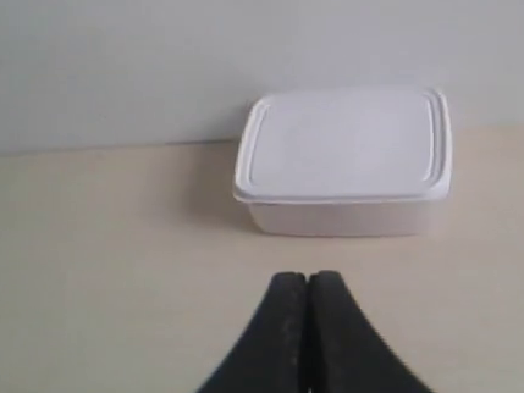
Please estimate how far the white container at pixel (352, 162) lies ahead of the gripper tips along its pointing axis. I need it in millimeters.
346 millimeters
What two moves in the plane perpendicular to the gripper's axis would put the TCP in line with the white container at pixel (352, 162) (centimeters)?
4.4 centimeters to the right, 10.6 centimeters down
